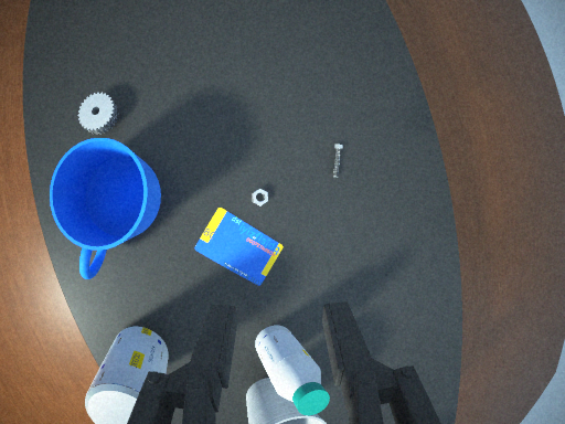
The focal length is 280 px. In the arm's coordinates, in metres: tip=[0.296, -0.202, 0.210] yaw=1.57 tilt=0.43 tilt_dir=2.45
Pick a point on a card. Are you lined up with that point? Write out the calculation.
Card: at (238, 246)
Going straight down, the gripper lands at: (229, 249)
Gap right in the picture ≈ 0.010 m
Gap up in the picture ≈ 0.002 m
Picture right, in the arm's axes = (cos(yaw), sin(yaw)) = (cos(1.57), sin(1.57)) = (0.001, 1.000)
Picture up, in the arm's axes = (-sin(yaw), cos(yaw)) = (-1.000, 0.001)
Move = gap right * picture right + gap up * picture up = 0.010 * (0.001, 1.000) + 0.002 * (-1.000, 0.001) = (-0.002, 0.010) m
Target = tip + move = (0.296, -0.202) + (-0.002, 0.010) = (0.294, -0.192) m
Length of the move = sqrt((-0.002)^2 + 0.010^2) = 0.010 m
Lined up (within 0.02 m)? 0.010 < 0.02, so yes
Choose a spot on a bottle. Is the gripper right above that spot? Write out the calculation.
Bottle: at (291, 370)
Going straight down, the gripper lands at: (229, 249)
Gap right in the picture ≈ 0.038 m
Gap up in the picture ≈ -0.102 m
Picture right, in the arm's axes = (cos(yaw), sin(yaw)) = (cos(1.57), sin(1.57)) = (0.001, 1.000)
Picture up, in the arm's axes = (-sin(yaw), cos(yaw)) = (-1.000, 0.001)
Move = gap right * picture right + gap up * picture up = 0.038 * (0.001, 1.000) + (-0.102) * (-1.000, 0.001) = (0.102, 0.038) m
Target = tip + move = (0.296, -0.202) + (0.102, 0.038) = (0.398, -0.164) m
Length of the move = sqrt(0.102^2 + 0.038^2) = 0.109 m
Lined up (within 0.02 m)? 0.109 >= 0.02, so no
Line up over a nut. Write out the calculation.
Nut: at (265, 197)
Going straight down, the gripper lands at: (229, 249)
Gap right in the picture ≈ 0.040 m
Gap up in the picture ≈ 0.056 m
Picture right, in the arm's axes = (cos(yaw), sin(yaw)) = (cos(1.57), sin(1.57)) = (0.001, 1.000)
Picture up, in the arm's axes = (-sin(yaw), cos(yaw)) = (-1.000, 0.001)
Move = gap right * picture right + gap up * picture up = 0.040 * (0.001, 1.000) + 0.056 * (-1.000, 0.001) = (-0.056, 0.040) m
Target = tip + move = (0.296, -0.202) + (-0.056, 0.040) = (0.240, -0.162) m
Length of the move = sqrt((-0.056)^2 + 0.040^2) = 0.069 m
Lined up before moving (within 0.02 m)? 0.069 >= 0.02, so no
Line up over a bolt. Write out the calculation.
Bolt: at (337, 159)
Going straight down, the gripper lands at: (229, 249)
Gap right in the picture ≈ 0.130 m
Gap up in the picture ≈ 0.101 m
Picture right, in the arm's axes = (cos(yaw), sin(yaw)) = (cos(1.57), sin(1.57)) = (0.001, 1.000)
Picture up, in the arm's axes = (-sin(yaw), cos(yaw)) = (-1.000, 0.001)
Move = gap right * picture right + gap up * picture up = 0.130 * (0.001, 1.000) + 0.101 * (-1.000, 0.001) = (-0.101, 0.130) m
Target = tip + move = (0.296, -0.202) + (-0.101, 0.130) = (0.195, -0.072) m
Length of the move = sqrt((-0.101)^2 + 0.130^2) = 0.165 m
Lined up before moving (within 0.02 m)? 0.165 >= 0.02, so no
